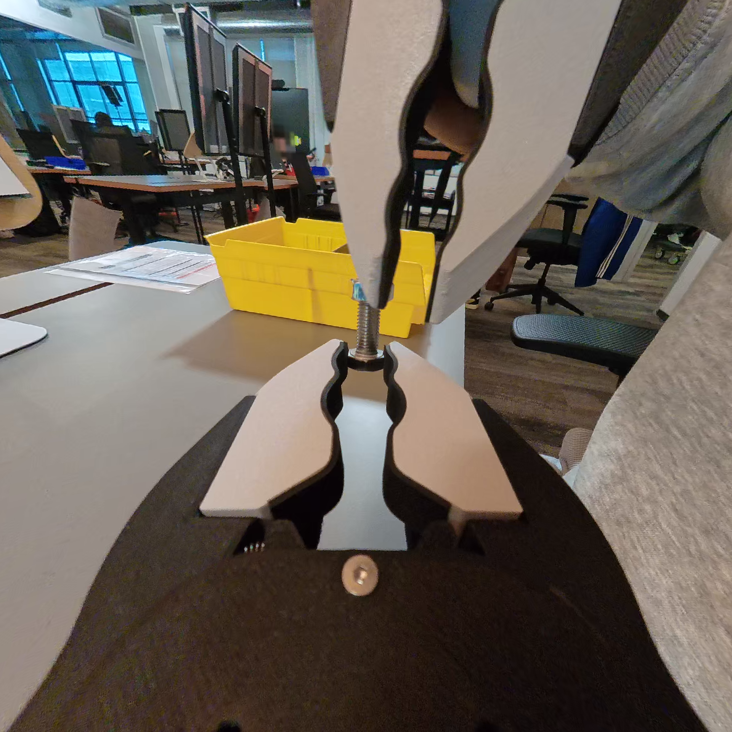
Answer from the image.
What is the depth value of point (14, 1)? roughly 4495 mm
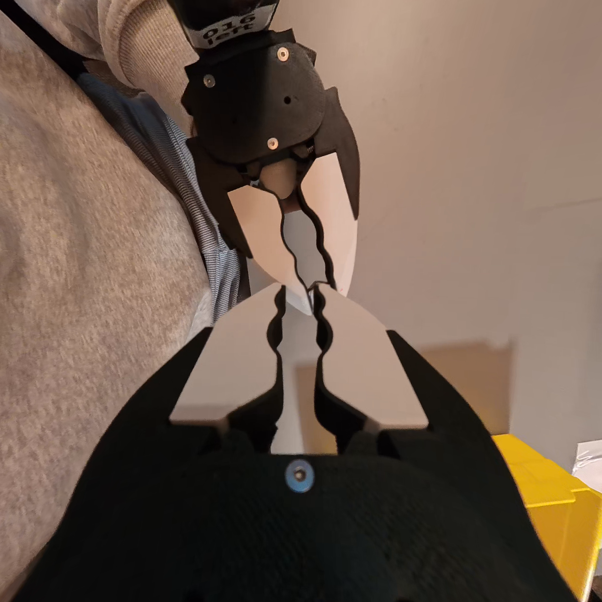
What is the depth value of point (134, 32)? roughly 166 mm
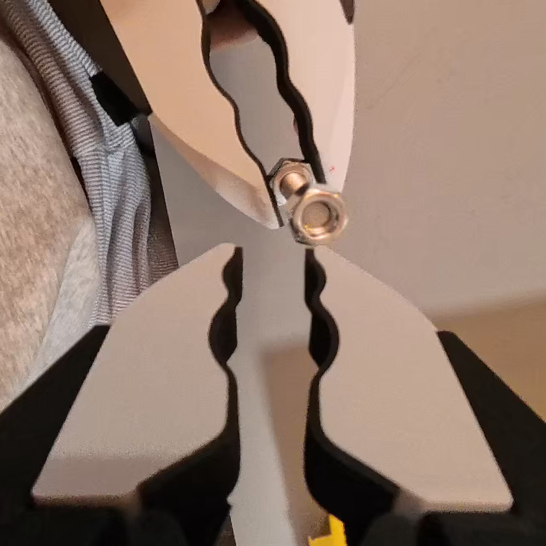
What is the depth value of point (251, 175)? roughly 151 mm
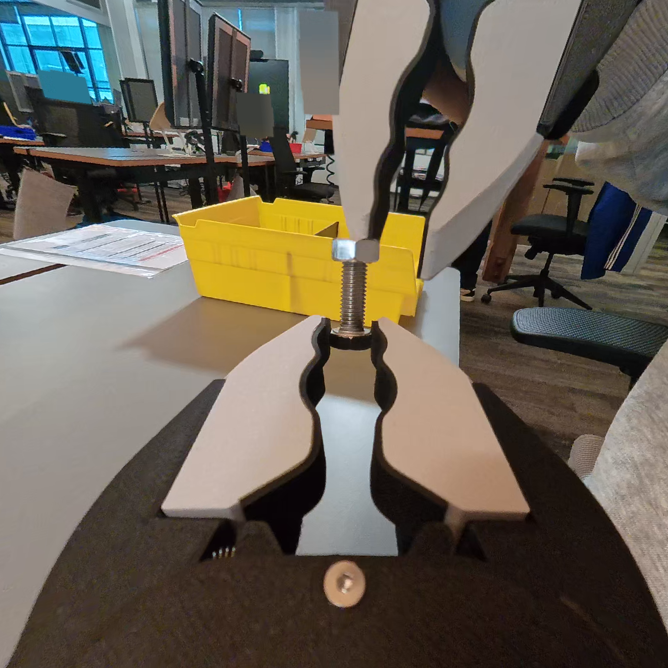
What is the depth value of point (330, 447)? roughly 255 mm
